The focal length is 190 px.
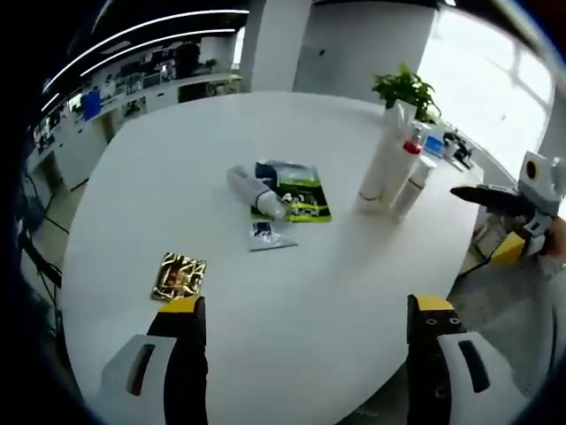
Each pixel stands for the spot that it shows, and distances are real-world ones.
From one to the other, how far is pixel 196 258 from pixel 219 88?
360.2 centimetres

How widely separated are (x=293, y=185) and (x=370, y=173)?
0.423 ft

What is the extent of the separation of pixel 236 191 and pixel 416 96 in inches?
39.52

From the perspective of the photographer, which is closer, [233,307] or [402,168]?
[233,307]

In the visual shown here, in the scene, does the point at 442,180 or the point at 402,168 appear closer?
the point at 402,168

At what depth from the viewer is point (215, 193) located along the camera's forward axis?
27.6 centimetres

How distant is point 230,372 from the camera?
4.82 inches

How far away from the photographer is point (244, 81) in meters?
2.094

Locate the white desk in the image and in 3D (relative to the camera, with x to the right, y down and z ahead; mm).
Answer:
(354, 292), at (62, 88, 204)

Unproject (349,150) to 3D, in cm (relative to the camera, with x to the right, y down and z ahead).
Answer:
(12.8, -17.9, 46.5)

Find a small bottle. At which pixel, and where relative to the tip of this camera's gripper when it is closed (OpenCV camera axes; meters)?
(416, 184), offset (0.176, -0.102, 0.119)

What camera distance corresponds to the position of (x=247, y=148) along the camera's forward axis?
389 mm

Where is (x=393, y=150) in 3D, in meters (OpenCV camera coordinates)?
(0.121, -0.089, 0.216)

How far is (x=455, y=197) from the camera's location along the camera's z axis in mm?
443

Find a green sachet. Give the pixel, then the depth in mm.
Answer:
[296, 199], 292 mm

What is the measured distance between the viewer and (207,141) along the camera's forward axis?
39.3cm

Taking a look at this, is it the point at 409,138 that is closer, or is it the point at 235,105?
the point at 409,138

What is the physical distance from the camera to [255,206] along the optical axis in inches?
10.36

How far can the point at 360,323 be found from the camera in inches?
7.00

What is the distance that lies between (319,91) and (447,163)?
268.6cm
